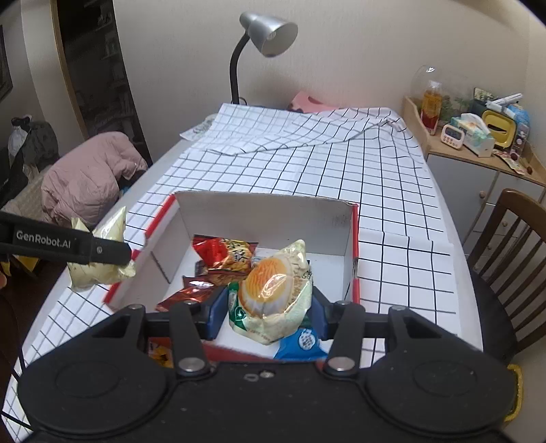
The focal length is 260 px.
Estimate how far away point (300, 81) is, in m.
0.875
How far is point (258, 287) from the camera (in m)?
0.128
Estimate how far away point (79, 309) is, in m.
0.353
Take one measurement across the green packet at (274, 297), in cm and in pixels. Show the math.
Physical span ≈ 5.0 cm
Edge pixels: (229, 322), (311, 278)
Span in pixels = sqrt((311 - 229)^2 + (322 - 278)^2) = 93 px
